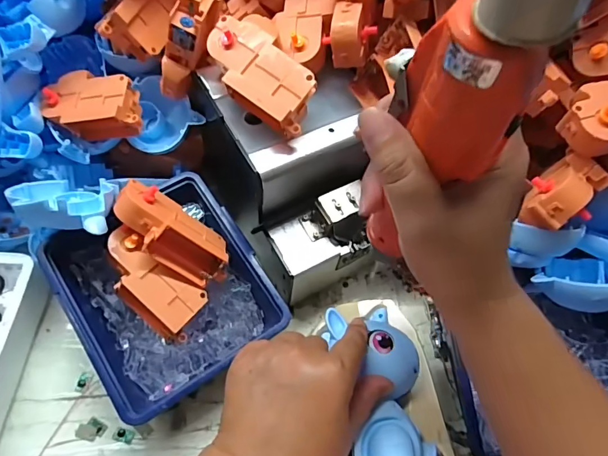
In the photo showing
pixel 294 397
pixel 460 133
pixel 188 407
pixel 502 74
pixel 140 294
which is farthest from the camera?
pixel 188 407

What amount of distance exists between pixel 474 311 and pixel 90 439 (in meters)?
0.314

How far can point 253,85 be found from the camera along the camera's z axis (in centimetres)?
30.3

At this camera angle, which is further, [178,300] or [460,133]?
[178,300]

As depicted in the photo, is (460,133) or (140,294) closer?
(460,133)

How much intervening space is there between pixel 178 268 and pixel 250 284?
0.065 metres

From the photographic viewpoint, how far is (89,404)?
35.4 cm

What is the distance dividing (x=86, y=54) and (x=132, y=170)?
114 mm

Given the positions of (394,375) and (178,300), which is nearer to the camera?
(394,375)

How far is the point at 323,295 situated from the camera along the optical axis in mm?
420

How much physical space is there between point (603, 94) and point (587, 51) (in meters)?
0.037

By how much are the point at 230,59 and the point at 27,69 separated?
0.636ft

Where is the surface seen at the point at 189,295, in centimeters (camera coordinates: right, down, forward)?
(-9.2, 5.5, 34.3)

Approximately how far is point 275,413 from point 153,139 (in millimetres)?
278

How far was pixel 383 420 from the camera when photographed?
28.2 centimetres

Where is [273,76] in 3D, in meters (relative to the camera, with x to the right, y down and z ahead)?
(-0.022, -0.109, 0.304)

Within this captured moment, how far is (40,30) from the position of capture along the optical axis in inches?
13.50

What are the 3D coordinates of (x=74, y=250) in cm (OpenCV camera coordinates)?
(-19.3, 1.9, 35.7)

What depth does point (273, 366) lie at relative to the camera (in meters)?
0.249

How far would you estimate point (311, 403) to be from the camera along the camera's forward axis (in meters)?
0.235

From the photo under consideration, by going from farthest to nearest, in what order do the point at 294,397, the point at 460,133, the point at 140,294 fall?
the point at 140,294 > the point at 294,397 > the point at 460,133

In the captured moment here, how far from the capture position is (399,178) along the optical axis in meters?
0.182

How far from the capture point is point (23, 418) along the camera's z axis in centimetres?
34.6
